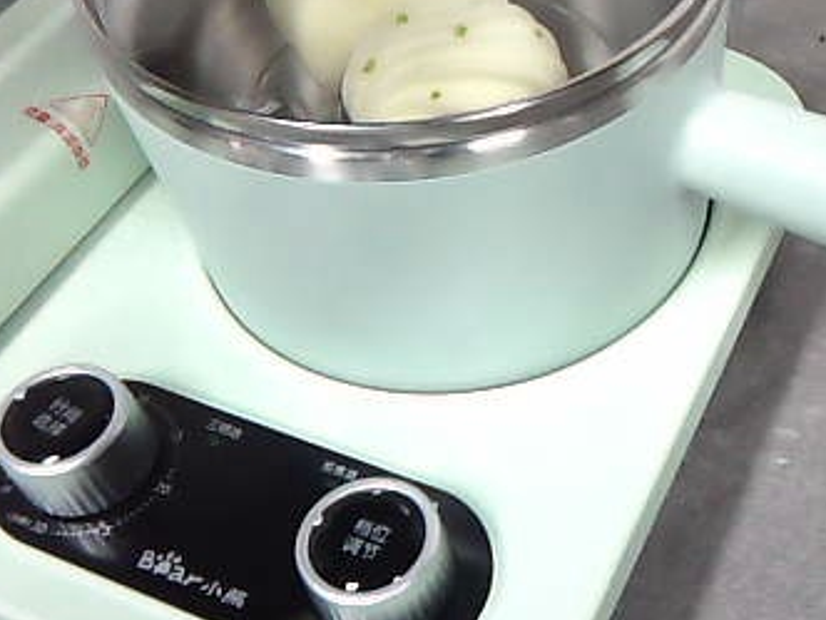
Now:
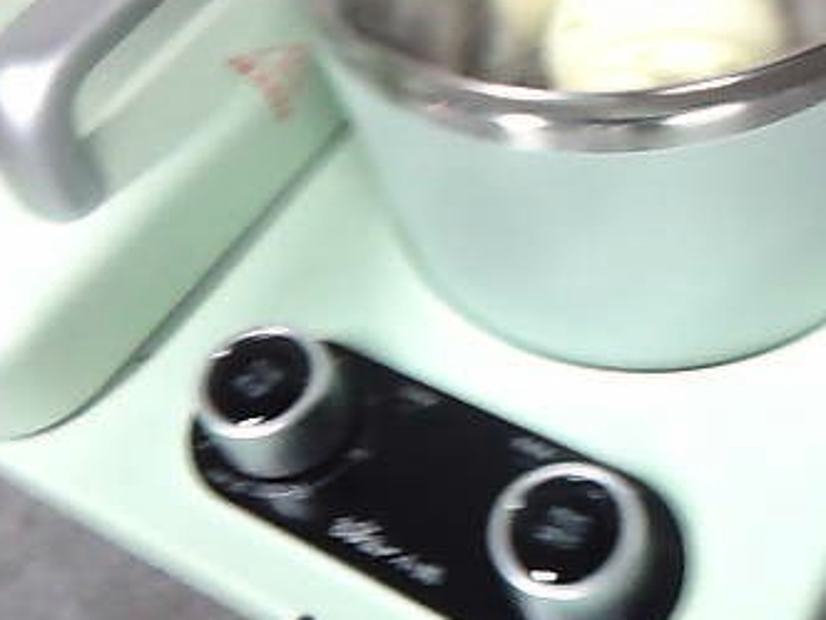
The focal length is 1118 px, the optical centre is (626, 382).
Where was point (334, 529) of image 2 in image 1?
[140, 562]
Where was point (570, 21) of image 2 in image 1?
[367, 62]
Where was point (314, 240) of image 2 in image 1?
[119, 281]
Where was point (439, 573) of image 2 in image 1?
[243, 596]
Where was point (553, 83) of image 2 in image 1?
[353, 118]
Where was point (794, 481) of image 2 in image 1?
[588, 486]
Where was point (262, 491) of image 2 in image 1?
[65, 530]
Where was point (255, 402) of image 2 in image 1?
[56, 440]
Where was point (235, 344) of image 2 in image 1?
[36, 385]
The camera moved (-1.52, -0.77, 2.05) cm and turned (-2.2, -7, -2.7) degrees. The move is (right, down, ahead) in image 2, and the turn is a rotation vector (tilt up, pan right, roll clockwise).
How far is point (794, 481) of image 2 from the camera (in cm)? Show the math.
Same point in image 1: (588, 486)
Lens distortion: small
With the camera's turn undone = (588, 486) rotated by (2.2, 7, 2.7) degrees = (721, 444)
Disparity in x = 721 − 794 = -73 px
Pixels from centre = 721 − 626 = 95 px
Depth = (focal length × move right − pixels from centre × move ahead) ÷ disparity = (1118 × (-1.52) − 95 × 2.05) ÷ (-73) = (-1699.36 − 194.75) ÷ (-73) = -1894.11 ÷ (-73) = 25.9 cm
